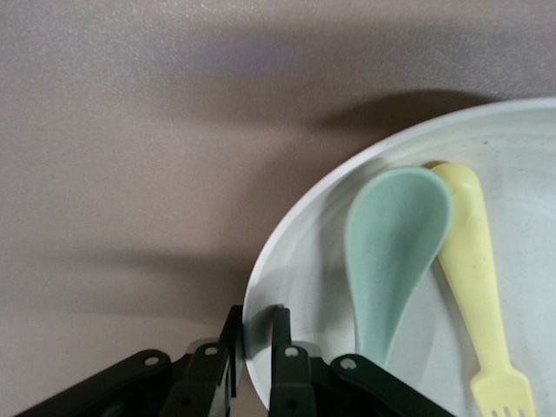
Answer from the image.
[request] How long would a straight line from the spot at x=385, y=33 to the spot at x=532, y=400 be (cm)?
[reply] 18.1 cm
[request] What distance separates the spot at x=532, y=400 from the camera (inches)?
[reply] 6.4 in
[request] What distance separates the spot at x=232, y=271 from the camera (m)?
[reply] 0.156 m
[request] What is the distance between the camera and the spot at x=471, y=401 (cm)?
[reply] 17.1 cm
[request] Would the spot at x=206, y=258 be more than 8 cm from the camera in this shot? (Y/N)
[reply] Y
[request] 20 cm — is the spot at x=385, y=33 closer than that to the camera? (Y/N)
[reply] Y
